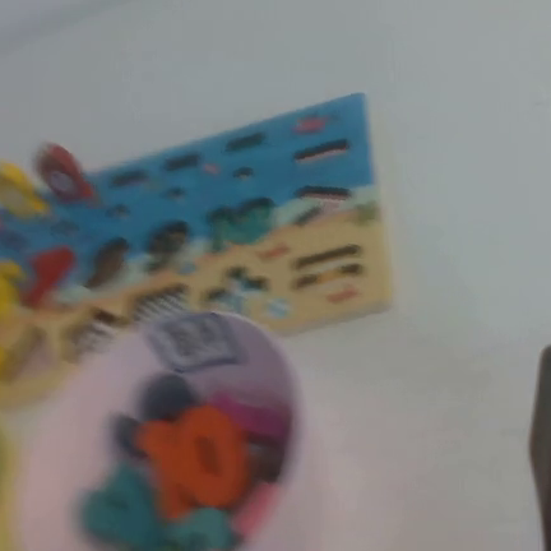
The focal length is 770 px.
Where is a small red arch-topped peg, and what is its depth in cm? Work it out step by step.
Pixel: (59, 168)
Opposite edges: (42, 147), (83, 199)
Size in the image = sqrt((83 - 42)^2 + (199 - 147)^2) = 66 px
Actual size ≈ 4.1 cm
Depth = focal length * actual size / size in the image = 770 * 4.1 / 66 = 47.8 cm
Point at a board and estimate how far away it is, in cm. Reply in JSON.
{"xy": [251, 220], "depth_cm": 41.3}
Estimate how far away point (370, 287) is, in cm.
34.1
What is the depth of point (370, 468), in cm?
28.2
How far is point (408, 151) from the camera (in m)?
0.41
